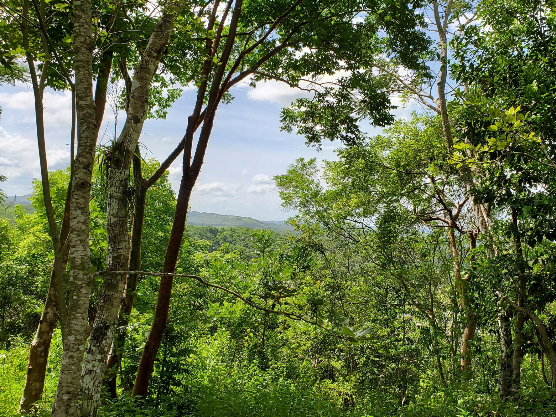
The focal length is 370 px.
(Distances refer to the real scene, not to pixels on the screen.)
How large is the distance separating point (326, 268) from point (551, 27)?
32.4 ft

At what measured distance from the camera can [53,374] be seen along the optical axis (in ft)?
21.8

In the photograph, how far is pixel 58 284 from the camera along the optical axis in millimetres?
1905

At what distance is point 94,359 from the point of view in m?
3.77

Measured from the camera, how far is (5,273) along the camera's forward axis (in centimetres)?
1762

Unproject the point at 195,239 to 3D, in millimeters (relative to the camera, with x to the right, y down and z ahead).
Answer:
(-4641, 1789, 22173)

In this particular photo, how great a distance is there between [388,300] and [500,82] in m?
5.54

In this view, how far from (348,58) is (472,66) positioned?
2.06 meters

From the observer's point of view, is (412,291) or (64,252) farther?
(412,291)

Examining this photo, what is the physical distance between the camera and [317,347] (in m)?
9.57

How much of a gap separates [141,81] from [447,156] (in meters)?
5.98

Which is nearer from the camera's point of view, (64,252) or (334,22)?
(64,252)

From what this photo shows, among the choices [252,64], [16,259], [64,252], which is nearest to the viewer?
[64,252]

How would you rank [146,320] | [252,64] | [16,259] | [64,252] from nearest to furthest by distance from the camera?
1. [64,252]
2. [252,64]
3. [146,320]
4. [16,259]

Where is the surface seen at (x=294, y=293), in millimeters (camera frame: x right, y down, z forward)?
(96, 438, 1904)

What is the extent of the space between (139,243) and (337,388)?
4692mm

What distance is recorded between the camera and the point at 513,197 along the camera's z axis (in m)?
4.67

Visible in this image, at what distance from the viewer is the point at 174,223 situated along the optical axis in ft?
16.6

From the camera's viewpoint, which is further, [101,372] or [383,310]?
[383,310]

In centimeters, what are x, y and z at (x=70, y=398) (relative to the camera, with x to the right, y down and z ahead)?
(-102, 96, 200)

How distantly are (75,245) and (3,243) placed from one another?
22613mm

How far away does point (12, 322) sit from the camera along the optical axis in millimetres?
19775

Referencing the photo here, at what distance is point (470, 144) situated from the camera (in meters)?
4.06
